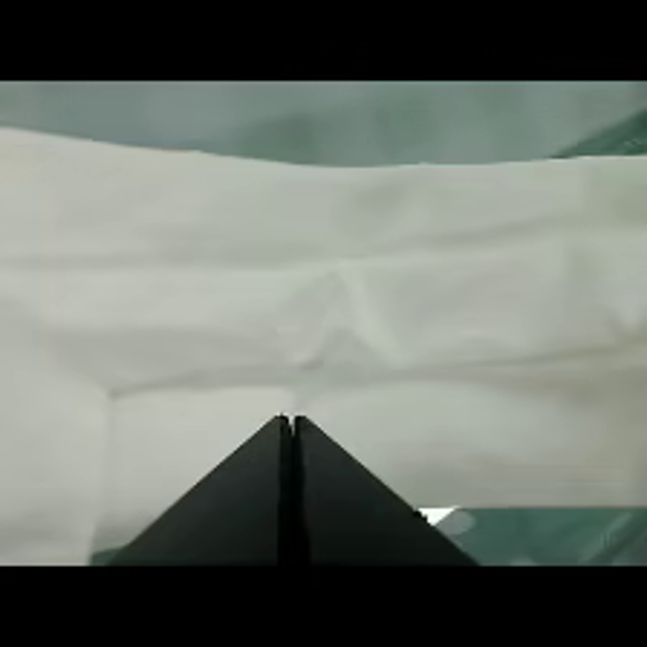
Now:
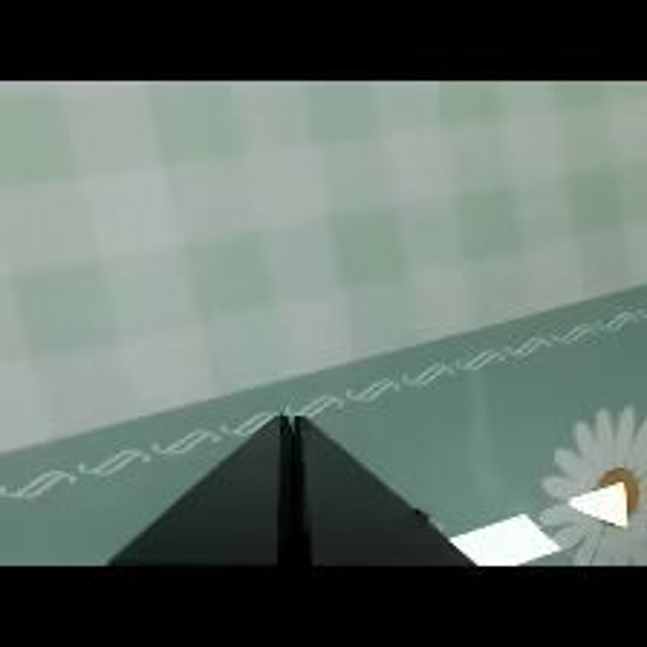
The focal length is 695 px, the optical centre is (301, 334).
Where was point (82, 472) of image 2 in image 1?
out of view
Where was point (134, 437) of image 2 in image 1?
out of view
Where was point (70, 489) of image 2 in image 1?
out of view
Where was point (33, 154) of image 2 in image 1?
out of view
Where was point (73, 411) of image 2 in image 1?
out of view
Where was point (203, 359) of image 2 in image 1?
out of view
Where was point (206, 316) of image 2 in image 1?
out of view
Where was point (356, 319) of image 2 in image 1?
out of view
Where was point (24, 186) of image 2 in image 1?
out of view
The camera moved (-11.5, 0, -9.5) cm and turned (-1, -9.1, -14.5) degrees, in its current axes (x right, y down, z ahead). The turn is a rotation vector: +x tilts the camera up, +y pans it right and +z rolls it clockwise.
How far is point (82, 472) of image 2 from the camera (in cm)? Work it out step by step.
Same point in image 1: out of view, so can't triangulate
Depth: about 32.6 cm
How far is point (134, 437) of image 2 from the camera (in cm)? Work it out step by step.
Same point in image 1: out of view, so can't triangulate
Depth: about 33.4 cm
